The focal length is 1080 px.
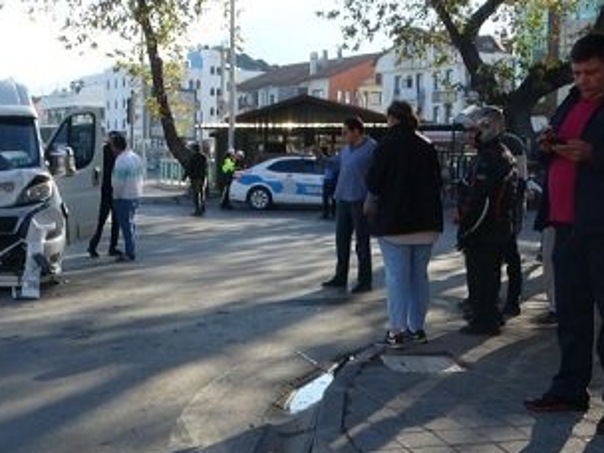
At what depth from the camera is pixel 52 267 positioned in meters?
11.5

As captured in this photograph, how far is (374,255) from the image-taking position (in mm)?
16237

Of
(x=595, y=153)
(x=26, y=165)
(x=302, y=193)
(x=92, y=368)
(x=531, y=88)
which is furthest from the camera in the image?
(x=302, y=193)

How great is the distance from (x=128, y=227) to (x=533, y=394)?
9.02m

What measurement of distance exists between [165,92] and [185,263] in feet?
63.9

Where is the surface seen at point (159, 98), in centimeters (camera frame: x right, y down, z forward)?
(-441, -398, 3340)

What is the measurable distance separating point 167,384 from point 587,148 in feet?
11.0

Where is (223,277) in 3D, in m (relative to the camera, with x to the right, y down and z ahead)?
(-0.96, 0.62, 13.25)

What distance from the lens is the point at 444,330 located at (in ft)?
30.0

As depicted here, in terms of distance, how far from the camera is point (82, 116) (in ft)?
50.7

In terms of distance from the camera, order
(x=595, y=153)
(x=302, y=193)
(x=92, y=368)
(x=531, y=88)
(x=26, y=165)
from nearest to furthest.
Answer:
(x=595, y=153) < (x=92, y=368) < (x=26, y=165) < (x=531, y=88) < (x=302, y=193)

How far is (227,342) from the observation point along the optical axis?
29.3 ft

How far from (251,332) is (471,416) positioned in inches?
147

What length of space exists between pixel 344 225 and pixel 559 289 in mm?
5641

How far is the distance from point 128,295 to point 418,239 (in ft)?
14.1

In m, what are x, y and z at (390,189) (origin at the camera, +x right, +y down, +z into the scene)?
(0.66, -0.28, 8.24)

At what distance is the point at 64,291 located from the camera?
1171 cm

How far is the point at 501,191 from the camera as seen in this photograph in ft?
28.1

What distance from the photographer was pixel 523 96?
22441 millimetres

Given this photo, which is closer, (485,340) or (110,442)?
(110,442)

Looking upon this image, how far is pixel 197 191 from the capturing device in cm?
2640

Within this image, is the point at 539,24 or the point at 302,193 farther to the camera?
the point at 302,193
